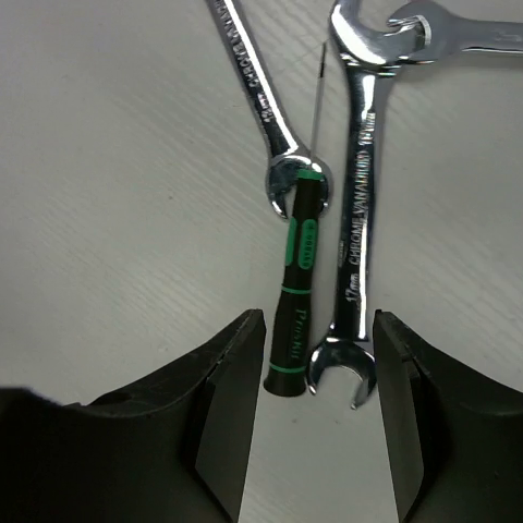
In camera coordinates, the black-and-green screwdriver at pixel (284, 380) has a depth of one hundred eighty-six millimetres.
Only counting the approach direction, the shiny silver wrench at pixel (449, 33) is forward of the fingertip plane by one hundred millimetres.
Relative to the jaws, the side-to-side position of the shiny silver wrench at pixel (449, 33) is fifty-three millimetres right.
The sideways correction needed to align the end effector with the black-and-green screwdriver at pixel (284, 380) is fourteen millimetres left.
